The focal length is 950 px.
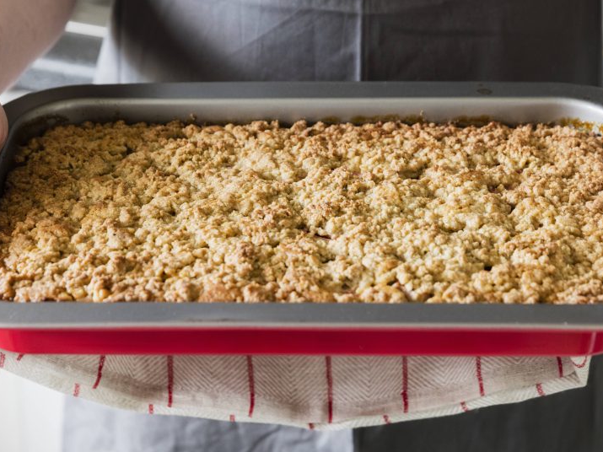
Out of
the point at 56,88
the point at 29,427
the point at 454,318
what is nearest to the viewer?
the point at 454,318

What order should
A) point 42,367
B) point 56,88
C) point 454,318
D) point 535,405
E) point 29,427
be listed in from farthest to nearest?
point 29,427
point 535,405
point 56,88
point 42,367
point 454,318

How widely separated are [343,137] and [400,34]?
0.43ft

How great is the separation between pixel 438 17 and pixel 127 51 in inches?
12.4

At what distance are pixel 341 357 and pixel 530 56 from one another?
0.37 m

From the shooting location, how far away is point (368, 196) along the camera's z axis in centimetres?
75

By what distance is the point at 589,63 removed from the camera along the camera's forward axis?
955 mm

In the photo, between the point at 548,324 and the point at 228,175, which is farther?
the point at 228,175

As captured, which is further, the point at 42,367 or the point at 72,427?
the point at 72,427

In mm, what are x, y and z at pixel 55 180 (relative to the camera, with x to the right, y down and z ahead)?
(-199, -36, 768)

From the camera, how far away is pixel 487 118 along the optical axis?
32.2 inches

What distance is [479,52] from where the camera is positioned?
0.89m

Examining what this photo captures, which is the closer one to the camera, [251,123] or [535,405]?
[251,123]

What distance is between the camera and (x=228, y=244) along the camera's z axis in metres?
0.69

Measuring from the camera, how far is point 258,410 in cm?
72

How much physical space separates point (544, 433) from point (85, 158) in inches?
22.9

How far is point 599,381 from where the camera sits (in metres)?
1.05

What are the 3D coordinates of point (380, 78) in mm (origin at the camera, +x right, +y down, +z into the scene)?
(74, -137, 885)

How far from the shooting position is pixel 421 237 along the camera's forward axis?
70 cm

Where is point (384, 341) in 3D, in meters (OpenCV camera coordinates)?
(0.05, 0.07, 0.59)

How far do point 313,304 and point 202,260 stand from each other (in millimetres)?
123

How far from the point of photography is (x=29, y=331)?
591 millimetres

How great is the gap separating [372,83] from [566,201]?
0.64 ft
